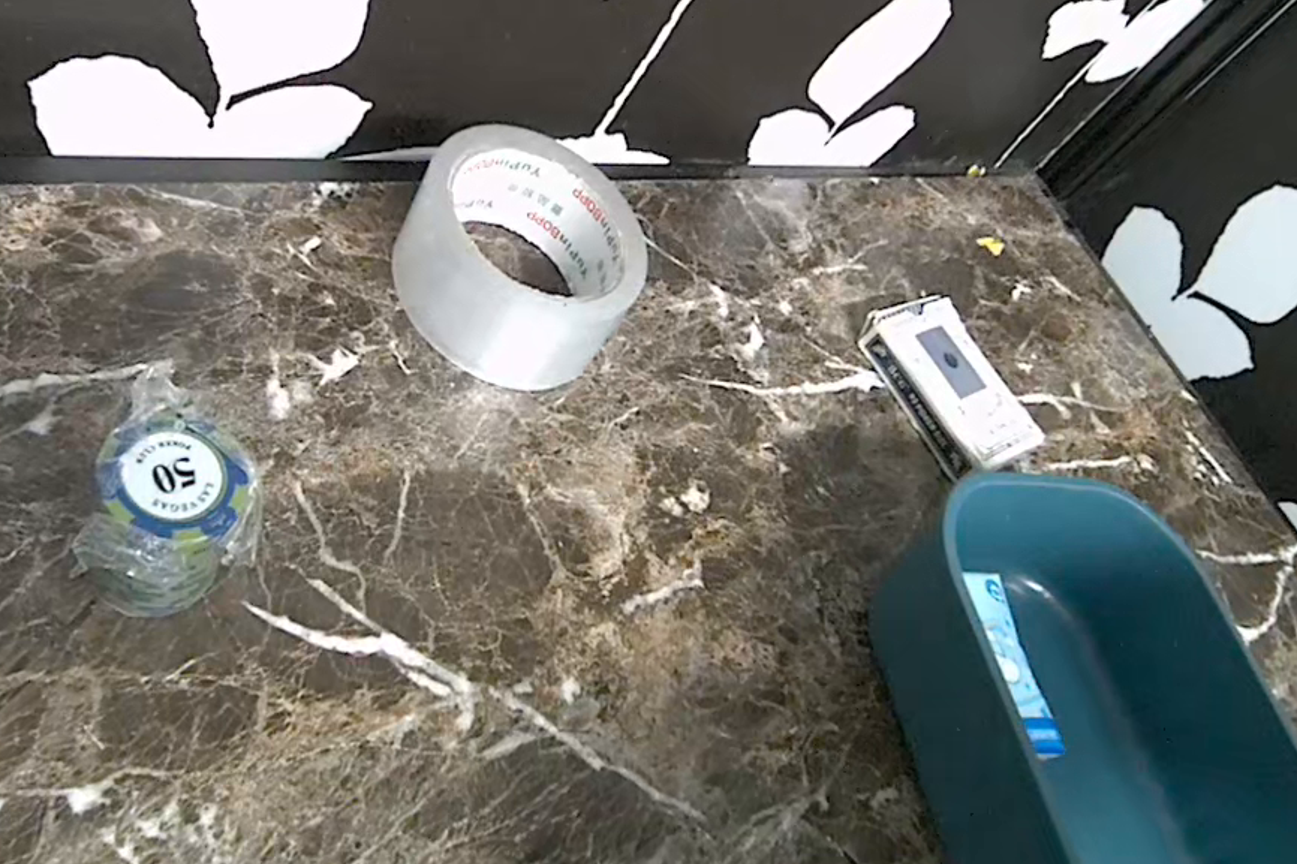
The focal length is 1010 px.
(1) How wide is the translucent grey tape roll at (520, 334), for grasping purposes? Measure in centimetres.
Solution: 9.1
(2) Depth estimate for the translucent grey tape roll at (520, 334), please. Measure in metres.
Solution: 0.398
